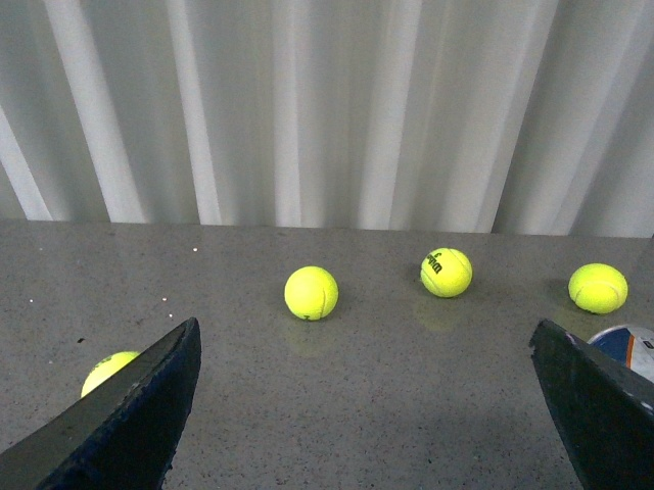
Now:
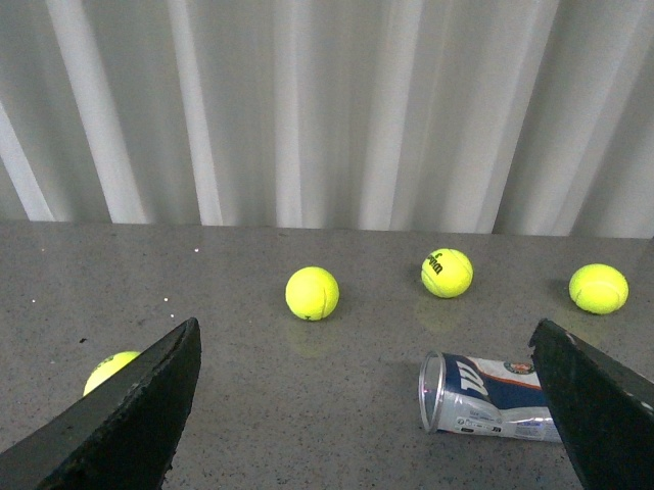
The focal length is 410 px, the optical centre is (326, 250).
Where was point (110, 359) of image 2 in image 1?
[109, 359]
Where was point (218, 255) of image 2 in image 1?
[216, 255]
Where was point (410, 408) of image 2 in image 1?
[409, 408]
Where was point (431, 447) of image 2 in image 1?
[431, 447]
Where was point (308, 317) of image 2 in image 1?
[307, 317]
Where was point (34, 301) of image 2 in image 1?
[31, 301]
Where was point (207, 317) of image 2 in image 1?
[206, 317]
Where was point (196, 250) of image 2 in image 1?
[195, 249]
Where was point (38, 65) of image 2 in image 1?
[35, 64]
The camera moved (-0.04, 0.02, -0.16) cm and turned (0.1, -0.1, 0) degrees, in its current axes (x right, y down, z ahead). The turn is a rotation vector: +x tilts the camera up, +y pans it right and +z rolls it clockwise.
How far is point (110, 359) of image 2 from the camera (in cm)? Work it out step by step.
Match in image 1: (109, 359)
Lens distortion: small
With the camera's turn undone = (109, 359) rotated by (-0.1, 0.1, 0) degrees = (110, 360)
Disparity in y = 360 - 359 = 1 px, too small to triangulate
Depth by eye ~ 37.5 cm
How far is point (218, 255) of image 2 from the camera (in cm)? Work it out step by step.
Match in image 1: (216, 255)
Lens distortion: small
With the camera's turn undone = (216, 255) rotated by (-0.1, 0.1, 0) degrees = (217, 256)
Disparity in x = 217 - 218 = -1 px, too small to triangulate
Depth by eye ~ 64.1 cm
